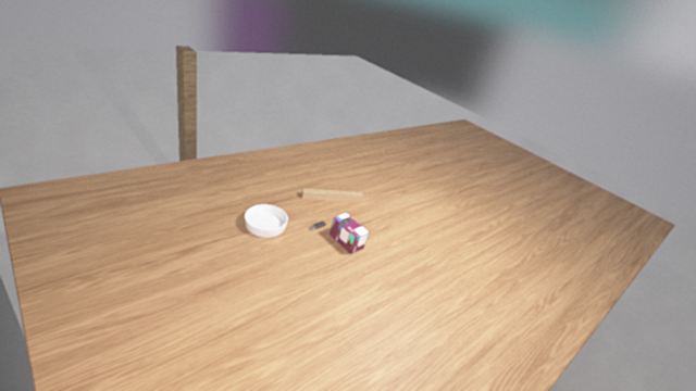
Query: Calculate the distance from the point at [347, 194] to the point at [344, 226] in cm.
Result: about 19.7 cm
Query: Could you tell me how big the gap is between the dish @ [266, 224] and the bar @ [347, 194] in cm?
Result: about 10.9 cm
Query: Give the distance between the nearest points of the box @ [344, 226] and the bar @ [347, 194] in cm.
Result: about 13.0 cm
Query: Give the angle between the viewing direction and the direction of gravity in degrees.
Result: about 58°
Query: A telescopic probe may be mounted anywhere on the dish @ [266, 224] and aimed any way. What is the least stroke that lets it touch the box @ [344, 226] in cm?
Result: about 10.6 cm
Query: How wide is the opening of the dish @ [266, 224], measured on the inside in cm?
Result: about 9.6 cm
